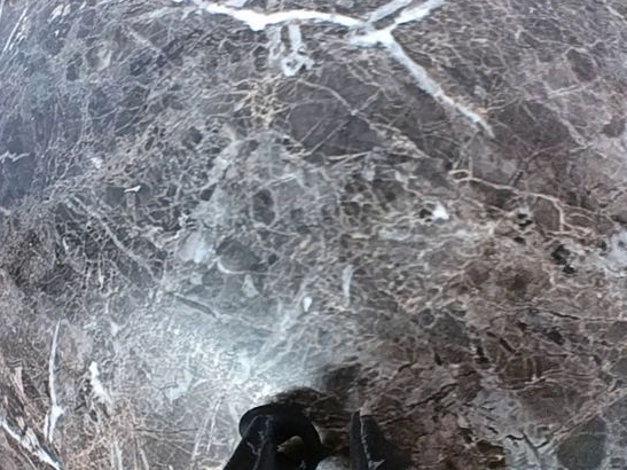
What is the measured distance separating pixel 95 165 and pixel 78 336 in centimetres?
7.5

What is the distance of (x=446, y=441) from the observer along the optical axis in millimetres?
94

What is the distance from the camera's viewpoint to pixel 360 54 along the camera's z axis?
0.11m

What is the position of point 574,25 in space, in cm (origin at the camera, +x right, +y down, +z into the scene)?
(7.9, -6.3, 8.9)

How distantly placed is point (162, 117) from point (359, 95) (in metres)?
0.08

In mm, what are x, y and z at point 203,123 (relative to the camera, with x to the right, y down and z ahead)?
(-38, -39, 130)

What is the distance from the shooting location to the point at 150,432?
129 millimetres

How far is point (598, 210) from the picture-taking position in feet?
0.28

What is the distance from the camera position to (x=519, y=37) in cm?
9.5

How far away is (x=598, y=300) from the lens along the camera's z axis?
0.08 meters

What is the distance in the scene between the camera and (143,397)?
0.13 meters

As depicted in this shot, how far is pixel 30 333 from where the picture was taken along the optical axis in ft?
0.53

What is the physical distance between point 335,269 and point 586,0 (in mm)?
117

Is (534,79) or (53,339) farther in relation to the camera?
(53,339)

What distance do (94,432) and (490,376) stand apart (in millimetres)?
160

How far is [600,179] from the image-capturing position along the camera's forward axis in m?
0.09

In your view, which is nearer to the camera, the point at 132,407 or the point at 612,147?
the point at 612,147

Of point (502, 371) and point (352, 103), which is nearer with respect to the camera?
point (502, 371)

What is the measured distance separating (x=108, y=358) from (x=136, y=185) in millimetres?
71

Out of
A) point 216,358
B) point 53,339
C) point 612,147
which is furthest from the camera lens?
point 53,339

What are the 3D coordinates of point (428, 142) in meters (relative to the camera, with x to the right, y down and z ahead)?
(0.031, -0.025, 0.103)

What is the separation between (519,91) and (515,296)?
0.184ft

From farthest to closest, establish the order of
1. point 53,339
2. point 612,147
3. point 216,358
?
point 53,339, point 216,358, point 612,147
